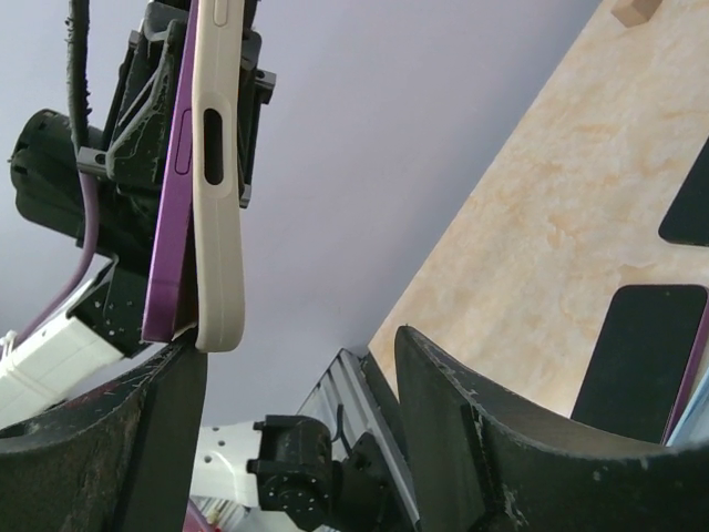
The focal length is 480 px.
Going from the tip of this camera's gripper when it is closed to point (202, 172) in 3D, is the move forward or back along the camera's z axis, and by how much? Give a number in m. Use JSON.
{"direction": "back", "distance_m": 0.029}

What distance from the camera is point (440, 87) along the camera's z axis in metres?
0.707

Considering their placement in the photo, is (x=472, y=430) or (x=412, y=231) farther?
(x=412, y=231)

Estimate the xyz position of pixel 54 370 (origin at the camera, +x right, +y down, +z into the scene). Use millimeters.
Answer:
(-234, 82, 353)

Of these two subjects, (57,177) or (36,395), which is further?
(36,395)

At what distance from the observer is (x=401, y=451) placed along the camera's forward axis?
21.66 inches

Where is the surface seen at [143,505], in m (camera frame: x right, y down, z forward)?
(-0.039, 0.044, 0.084)

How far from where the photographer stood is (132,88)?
21.5 cm

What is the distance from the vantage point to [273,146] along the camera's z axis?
67.5 cm

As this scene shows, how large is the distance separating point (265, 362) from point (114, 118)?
592 mm

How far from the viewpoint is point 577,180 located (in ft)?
1.689

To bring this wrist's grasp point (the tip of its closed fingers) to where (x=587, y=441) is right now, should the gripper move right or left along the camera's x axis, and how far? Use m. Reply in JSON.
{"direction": "right", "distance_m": 0.048}

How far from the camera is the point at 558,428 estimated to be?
77 mm

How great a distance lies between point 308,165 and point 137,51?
0.473m

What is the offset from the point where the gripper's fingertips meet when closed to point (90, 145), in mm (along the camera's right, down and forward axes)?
(-136, -91, 116)

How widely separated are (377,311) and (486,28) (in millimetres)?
450

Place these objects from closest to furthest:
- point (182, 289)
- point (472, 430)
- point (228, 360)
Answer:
point (472, 430)
point (182, 289)
point (228, 360)

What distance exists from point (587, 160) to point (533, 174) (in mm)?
78

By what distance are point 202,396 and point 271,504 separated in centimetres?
35.7

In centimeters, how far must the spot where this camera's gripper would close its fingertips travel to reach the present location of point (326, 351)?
65.0

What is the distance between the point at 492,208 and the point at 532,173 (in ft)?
0.209

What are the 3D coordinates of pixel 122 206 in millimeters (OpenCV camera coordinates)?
(-150, -38, 299)

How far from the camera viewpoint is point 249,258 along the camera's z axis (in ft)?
2.338

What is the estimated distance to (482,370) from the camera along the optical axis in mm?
489

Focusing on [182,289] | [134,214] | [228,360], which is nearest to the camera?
[182,289]

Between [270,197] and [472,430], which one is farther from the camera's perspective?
[270,197]

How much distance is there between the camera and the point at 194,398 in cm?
12.1
